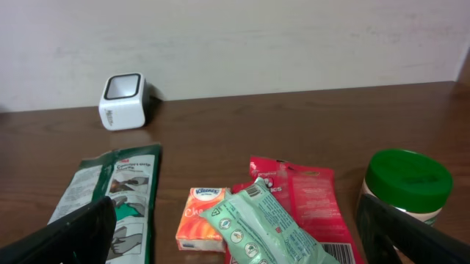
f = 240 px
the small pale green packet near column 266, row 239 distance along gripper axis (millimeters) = 79
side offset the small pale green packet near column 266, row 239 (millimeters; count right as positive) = 30
